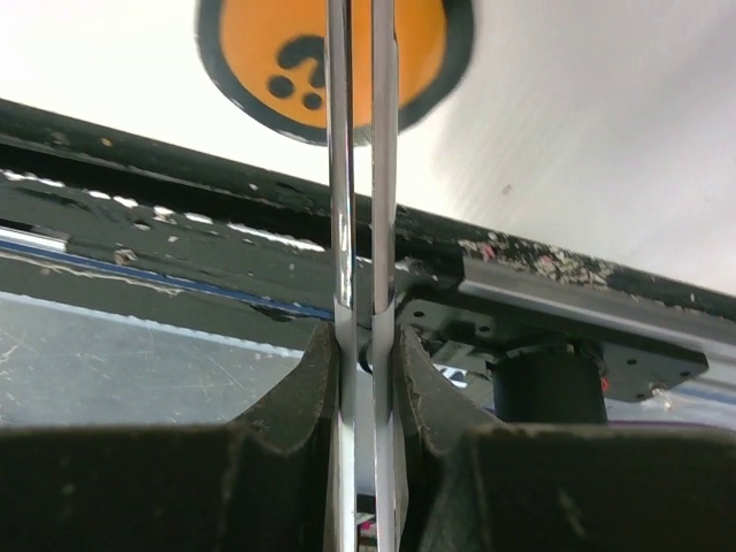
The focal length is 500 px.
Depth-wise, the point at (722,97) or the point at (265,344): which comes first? the point at (722,97)
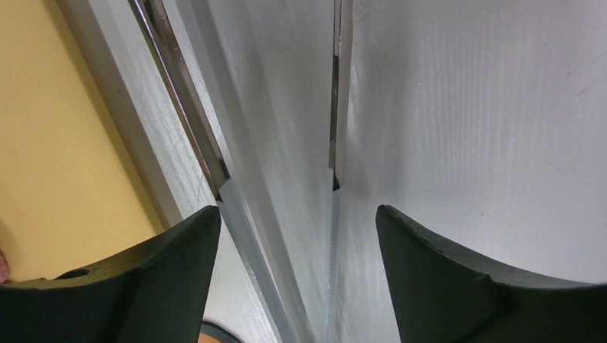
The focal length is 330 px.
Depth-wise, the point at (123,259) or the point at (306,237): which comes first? the point at (123,259)
